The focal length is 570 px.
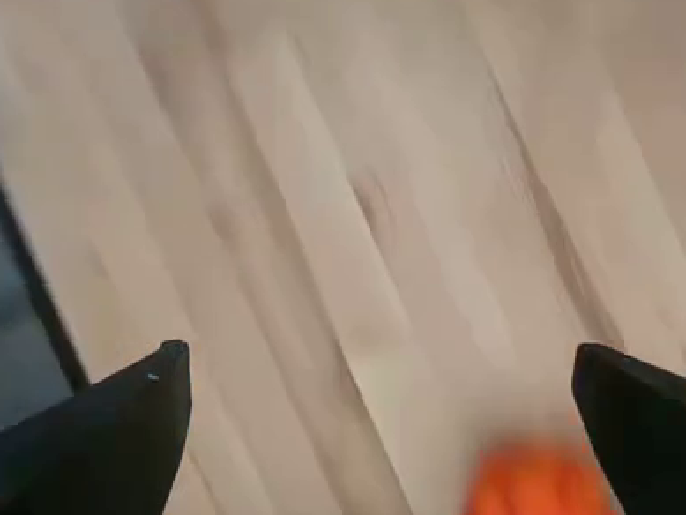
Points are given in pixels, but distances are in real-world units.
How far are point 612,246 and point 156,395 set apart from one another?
0.847 ft

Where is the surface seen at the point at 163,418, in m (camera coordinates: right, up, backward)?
(-0.028, -0.025, -0.089)

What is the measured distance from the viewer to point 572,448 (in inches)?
11.91

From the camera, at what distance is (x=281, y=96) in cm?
33.2

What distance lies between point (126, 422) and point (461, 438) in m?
0.277

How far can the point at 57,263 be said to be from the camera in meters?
0.404

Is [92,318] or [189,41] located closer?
[189,41]

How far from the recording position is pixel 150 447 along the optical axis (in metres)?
0.084

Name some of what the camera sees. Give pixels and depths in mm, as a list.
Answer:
- orange (538, 514): 261 mm

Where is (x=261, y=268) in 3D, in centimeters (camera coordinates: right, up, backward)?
(-5.0, -0.7, -35.1)

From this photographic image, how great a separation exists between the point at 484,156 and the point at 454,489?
18.9 cm

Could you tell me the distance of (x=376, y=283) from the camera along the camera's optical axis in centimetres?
32.8

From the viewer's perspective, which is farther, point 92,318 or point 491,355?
point 92,318

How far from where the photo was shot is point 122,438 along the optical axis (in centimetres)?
7.5

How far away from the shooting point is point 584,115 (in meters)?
0.281

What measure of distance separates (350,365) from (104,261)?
0.186m

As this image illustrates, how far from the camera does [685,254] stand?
275 mm

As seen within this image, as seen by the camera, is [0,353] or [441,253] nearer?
[441,253]
